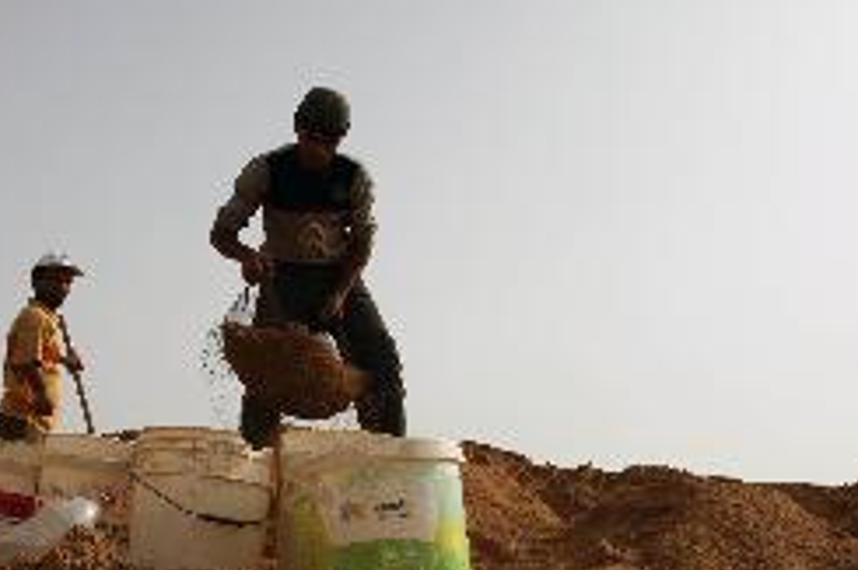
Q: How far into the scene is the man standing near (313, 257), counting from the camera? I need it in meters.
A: about 4.238m
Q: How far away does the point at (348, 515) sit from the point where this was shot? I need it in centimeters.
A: about 340.1cm
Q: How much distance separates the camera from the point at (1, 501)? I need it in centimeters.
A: about 380.5cm
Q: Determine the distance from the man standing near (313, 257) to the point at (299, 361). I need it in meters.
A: about 0.612m
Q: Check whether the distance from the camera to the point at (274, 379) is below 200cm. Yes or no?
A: no
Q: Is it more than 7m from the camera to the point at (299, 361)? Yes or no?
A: no
